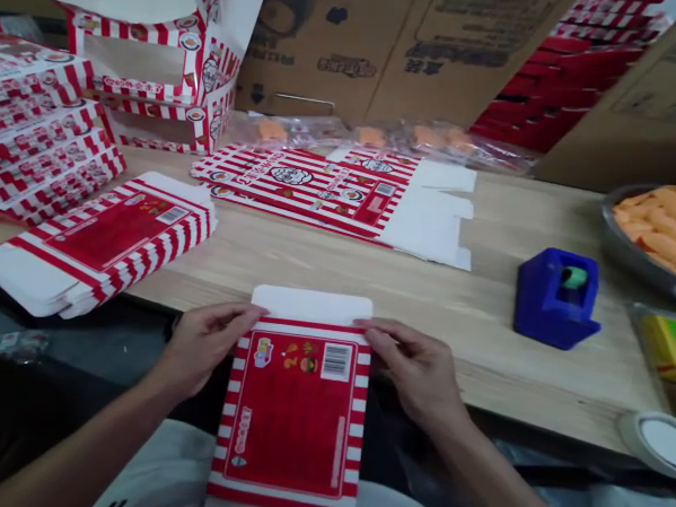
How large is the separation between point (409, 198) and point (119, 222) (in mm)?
477

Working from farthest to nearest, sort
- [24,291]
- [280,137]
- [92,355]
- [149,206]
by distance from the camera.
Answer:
[92,355] → [280,137] → [149,206] → [24,291]

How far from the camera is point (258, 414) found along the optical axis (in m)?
0.353

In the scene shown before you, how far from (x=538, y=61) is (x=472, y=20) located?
250mm

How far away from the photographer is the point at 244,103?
764mm

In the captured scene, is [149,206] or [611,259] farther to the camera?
[611,259]

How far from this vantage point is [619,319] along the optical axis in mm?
580

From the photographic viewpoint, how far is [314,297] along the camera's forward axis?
0.395 m

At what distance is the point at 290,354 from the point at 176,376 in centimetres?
10.9

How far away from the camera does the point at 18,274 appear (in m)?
0.339

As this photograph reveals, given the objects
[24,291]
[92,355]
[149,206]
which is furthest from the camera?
[92,355]

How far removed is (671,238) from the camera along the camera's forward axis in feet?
2.014

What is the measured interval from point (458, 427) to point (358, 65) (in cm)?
73.8

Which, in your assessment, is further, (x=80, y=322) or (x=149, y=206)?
(x=80, y=322)

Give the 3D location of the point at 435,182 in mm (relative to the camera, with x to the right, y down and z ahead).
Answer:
(179, -181, 708)

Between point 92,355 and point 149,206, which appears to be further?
point 92,355

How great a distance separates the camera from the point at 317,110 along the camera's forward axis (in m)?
0.757

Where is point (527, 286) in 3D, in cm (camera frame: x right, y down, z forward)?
(23.9, 5.1, 54.2)

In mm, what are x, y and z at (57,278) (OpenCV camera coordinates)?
(-304, 40, 343)

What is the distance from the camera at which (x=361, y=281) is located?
50.9 cm

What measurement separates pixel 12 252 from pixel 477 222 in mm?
680

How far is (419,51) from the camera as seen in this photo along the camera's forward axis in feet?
2.041

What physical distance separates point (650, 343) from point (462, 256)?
234 millimetres
